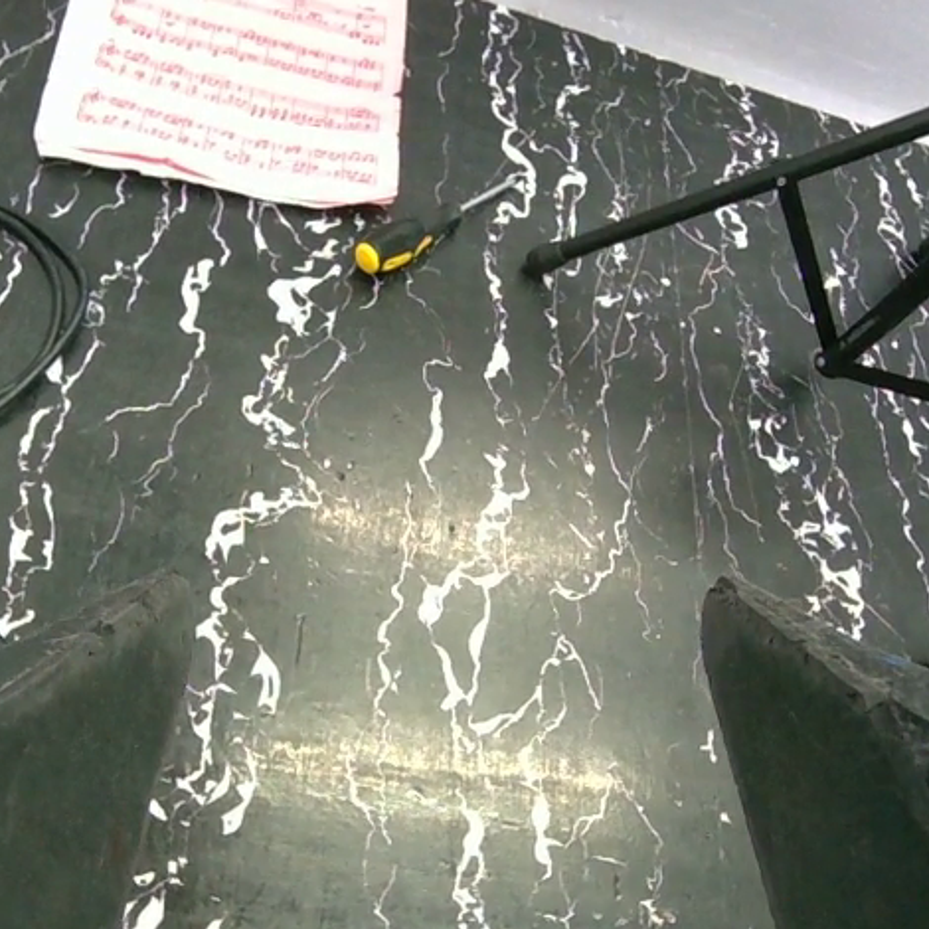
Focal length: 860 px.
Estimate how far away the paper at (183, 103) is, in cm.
54.3
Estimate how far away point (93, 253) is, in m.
0.47
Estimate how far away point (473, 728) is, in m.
0.41
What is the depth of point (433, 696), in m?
0.41
